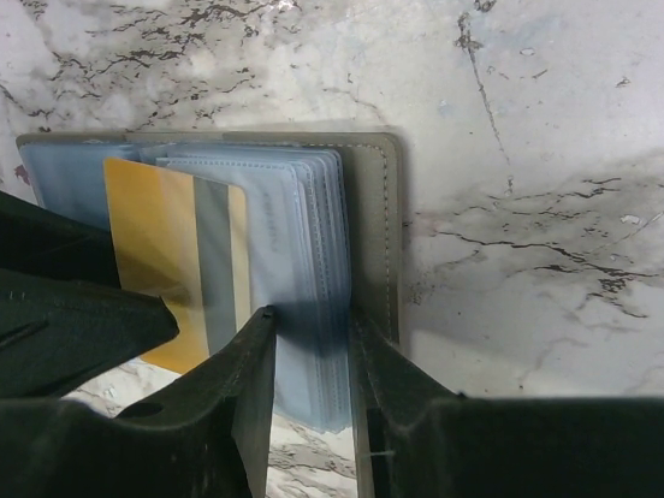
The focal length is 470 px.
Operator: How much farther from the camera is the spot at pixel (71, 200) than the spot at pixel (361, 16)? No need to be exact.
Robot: The offset in depth of the spot at pixel (71, 200) relative to the spot at pixel (361, 16) is 6 cm.
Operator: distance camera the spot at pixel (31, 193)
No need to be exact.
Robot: Seen from the camera, the spot at pixel (31, 193) lies at a depth of 21 cm.
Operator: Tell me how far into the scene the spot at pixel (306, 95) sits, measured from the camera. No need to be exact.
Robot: The depth of the spot at pixel (306, 95) is 13 cm.
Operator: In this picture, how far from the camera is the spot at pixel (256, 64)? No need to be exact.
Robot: The spot at pixel (256, 64) sits 14 cm from the camera.
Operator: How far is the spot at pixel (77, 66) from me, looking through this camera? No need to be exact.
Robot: The spot at pixel (77, 66) sits 17 cm from the camera.
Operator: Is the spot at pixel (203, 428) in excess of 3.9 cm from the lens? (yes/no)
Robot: yes
